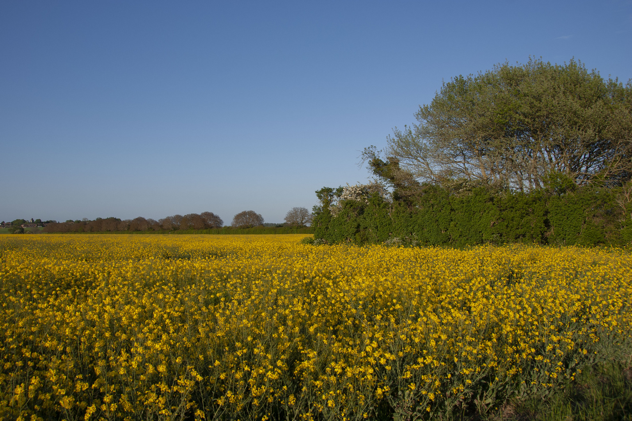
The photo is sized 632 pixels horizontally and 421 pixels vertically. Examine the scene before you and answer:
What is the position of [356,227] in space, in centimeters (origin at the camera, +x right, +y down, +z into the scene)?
(212, 90, 1703)

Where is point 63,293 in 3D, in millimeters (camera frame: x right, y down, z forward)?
(-4727, 1556, 6133)

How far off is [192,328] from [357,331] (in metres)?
2.07

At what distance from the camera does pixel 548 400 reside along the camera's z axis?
3.23m

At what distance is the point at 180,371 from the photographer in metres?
3.07

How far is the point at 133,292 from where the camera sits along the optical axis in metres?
5.66

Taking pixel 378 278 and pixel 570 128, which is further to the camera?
pixel 570 128

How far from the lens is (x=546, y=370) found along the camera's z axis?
346 cm

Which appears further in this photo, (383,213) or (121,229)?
(121,229)

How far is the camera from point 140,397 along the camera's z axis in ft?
8.52

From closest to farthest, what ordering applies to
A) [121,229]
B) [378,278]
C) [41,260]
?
[378,278], [41,260], [121,229]

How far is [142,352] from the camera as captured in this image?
3092 mm

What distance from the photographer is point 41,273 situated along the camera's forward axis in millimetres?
7062

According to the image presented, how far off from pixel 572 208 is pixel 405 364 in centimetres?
1355

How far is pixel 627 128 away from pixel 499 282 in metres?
15.4

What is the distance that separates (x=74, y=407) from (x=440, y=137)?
2021 cm

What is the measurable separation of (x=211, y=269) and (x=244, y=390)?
17.3ft

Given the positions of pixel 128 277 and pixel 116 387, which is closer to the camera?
pixel 116 387

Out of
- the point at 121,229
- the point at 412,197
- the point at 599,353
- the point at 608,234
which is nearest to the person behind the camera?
the point at 599,353

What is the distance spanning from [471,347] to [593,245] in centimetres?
1282

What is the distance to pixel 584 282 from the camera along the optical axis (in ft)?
19.4

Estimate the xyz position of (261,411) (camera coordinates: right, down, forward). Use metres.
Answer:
(-0.48, 1.77, 2.89)

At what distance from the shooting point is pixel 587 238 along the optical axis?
1255 centimetres
